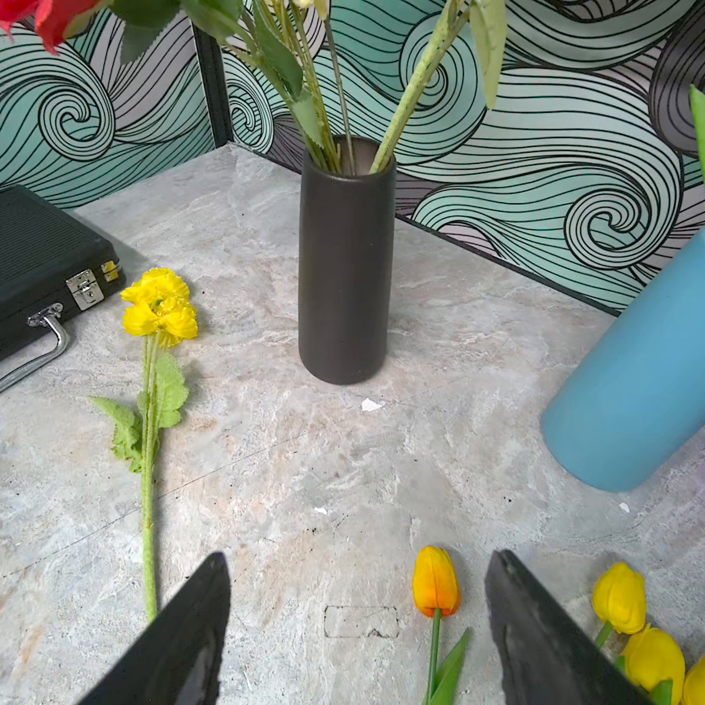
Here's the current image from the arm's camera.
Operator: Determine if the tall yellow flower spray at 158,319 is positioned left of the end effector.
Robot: yes
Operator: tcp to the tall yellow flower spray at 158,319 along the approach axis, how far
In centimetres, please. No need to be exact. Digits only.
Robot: 33
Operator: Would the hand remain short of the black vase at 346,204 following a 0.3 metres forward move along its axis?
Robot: no
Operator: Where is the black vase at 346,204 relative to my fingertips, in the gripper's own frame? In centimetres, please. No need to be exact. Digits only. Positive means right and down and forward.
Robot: (-1, -5, 25)
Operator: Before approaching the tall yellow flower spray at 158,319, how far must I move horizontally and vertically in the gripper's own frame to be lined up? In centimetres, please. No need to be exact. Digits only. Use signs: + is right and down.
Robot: (-21, 8)
